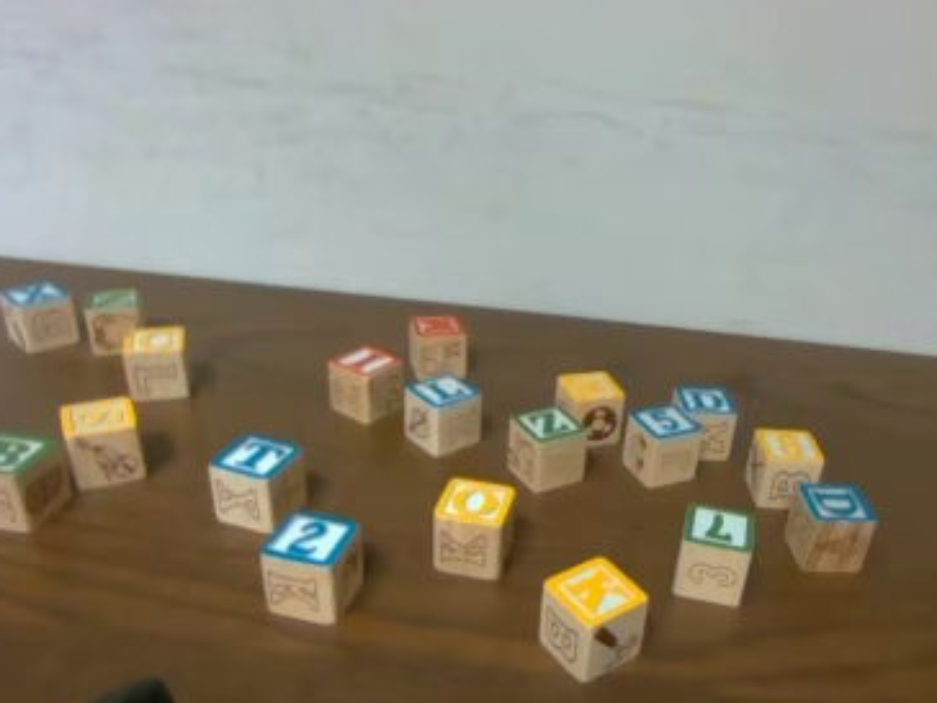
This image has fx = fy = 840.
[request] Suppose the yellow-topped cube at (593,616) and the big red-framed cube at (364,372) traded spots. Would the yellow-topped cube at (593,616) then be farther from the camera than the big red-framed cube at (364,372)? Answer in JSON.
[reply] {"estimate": "yes"}
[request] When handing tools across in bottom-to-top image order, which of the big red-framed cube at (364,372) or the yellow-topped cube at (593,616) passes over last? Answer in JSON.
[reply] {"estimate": "the big red-framed cube"}
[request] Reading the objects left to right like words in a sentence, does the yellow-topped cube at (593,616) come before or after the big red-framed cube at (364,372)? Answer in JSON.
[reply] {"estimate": "after"}
